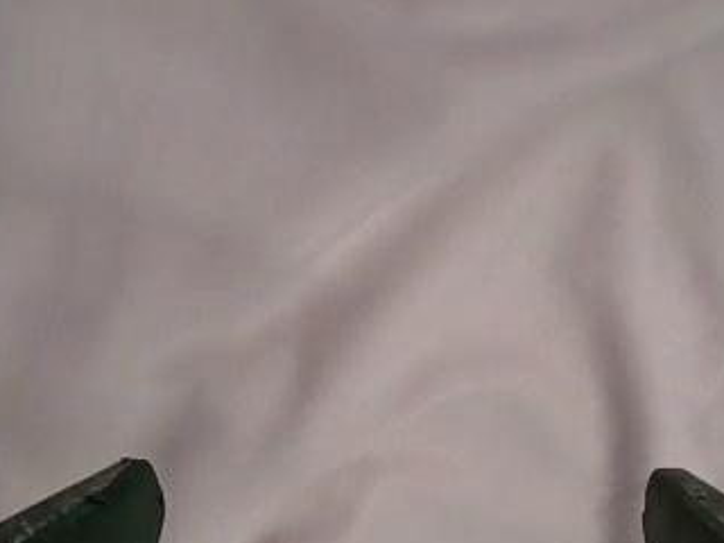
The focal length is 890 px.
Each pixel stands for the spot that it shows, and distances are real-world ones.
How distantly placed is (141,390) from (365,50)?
104 mm

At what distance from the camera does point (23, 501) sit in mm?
236

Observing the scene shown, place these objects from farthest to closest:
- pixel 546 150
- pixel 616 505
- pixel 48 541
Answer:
pixel 616 505, pixel 546 150, pixel 48 541

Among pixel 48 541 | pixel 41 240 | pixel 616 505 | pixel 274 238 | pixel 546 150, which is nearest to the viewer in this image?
pixel 48 541

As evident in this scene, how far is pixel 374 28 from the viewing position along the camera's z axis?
0.742 feet

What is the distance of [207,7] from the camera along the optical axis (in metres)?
0.211

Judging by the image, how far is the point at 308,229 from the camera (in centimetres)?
23.9

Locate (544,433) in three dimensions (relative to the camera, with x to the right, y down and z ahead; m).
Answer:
(0.063, 0.055, 0.298)

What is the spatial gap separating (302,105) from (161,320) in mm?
65

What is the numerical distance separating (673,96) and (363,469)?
147 millimetres

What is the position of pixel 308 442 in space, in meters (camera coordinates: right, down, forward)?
(-0.016, 0.051, 0.263)

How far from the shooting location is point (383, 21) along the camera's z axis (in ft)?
0.744

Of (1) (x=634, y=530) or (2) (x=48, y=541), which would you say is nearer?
(2) (x=48, y=541)

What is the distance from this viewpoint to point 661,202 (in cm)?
28.0

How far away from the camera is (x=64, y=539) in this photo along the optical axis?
0.376ft

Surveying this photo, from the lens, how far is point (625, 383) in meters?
0.303

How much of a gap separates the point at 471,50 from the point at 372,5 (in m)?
0.030

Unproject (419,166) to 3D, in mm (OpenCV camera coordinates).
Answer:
(16, -28, 244)

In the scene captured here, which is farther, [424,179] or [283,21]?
[424,179]

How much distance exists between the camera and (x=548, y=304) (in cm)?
27.8

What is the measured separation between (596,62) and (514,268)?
0.204 feet

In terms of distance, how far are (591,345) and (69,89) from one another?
0.576ft
